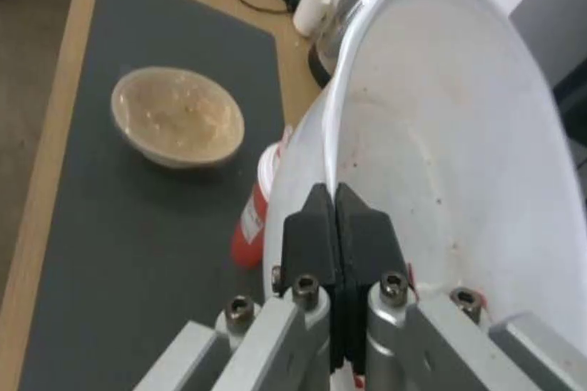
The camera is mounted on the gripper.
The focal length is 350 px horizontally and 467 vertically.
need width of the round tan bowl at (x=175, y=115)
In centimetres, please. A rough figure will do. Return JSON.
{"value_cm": 21}
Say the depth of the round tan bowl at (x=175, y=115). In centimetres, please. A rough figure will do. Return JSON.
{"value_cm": 62}
